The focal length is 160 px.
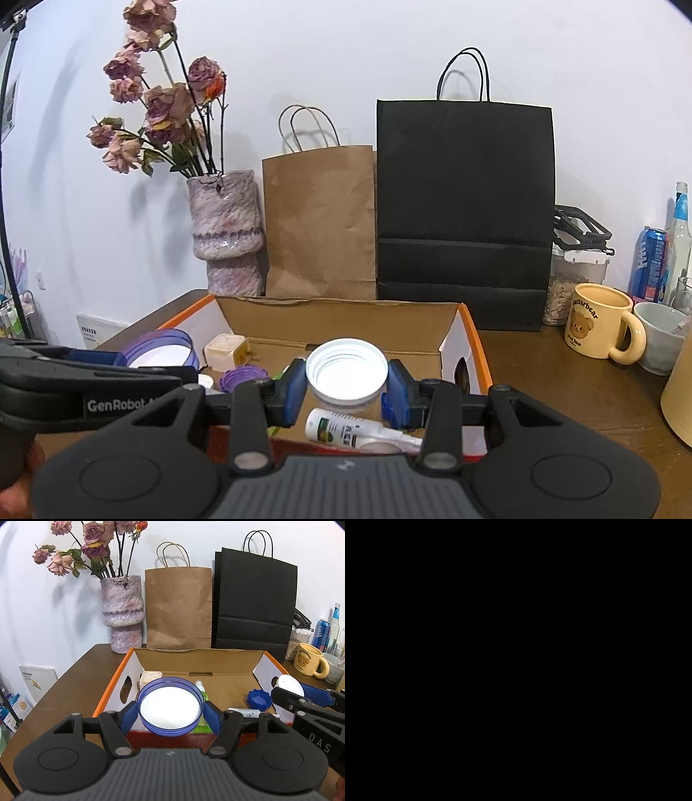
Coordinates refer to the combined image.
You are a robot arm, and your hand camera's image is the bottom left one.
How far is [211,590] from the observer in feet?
1.412

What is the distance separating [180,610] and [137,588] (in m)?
0.141

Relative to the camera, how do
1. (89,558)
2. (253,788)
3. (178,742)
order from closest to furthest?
(253,788), (178,742), (89,558)

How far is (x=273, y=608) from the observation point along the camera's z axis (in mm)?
378

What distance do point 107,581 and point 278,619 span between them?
50.1 centimetres

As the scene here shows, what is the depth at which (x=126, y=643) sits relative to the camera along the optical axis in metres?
0.478

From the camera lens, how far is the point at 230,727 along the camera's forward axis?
81 mm

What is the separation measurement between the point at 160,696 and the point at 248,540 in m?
0.563

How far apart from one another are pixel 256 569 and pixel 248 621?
0.154 metres

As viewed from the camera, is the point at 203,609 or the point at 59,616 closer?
the point at 203,609

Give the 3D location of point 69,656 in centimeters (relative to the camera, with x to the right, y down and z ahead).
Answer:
(-48.1, -4.0, 65.8)

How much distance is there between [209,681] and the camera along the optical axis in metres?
0.366

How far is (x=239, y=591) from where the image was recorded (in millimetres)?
375

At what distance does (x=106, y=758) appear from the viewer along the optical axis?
0.052 m

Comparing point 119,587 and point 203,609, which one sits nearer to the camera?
point 119,587

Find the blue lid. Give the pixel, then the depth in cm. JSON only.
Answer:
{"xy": [171, 707], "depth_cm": 15.3}

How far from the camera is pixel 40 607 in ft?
1.781

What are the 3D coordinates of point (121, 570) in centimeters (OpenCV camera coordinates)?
(-13.4, -25.2, 36.1)

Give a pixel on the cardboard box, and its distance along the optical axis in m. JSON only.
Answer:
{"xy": [200, 658], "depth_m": 0.372}
